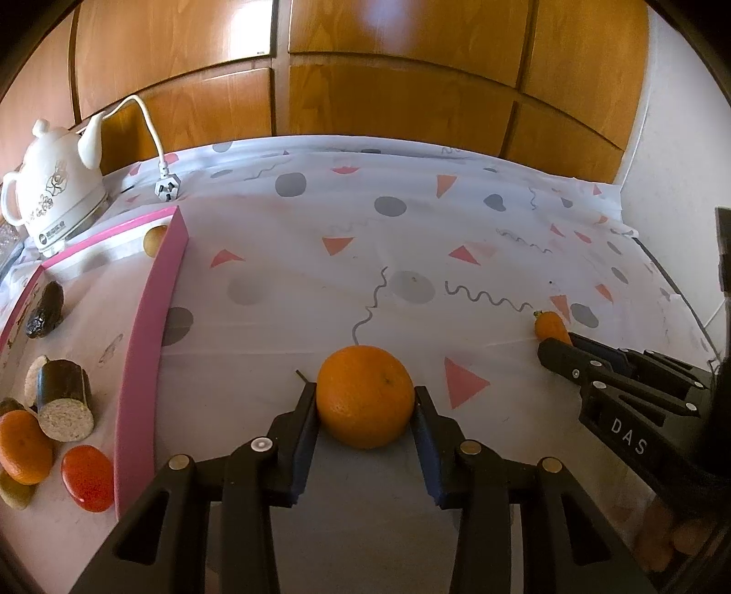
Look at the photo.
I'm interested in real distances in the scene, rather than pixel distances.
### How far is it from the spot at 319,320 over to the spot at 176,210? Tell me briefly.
Approximately 14.2 centimetres.

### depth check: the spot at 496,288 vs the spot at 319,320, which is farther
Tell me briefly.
The spot at 496,288.

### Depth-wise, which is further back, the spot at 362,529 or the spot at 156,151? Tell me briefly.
The spot at 156,151 is further.

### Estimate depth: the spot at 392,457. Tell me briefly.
Roughly 10.4 centimetres from the viewpoint.

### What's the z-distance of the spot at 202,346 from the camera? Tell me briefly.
It's roughly 13.0 centimetres from the lens.

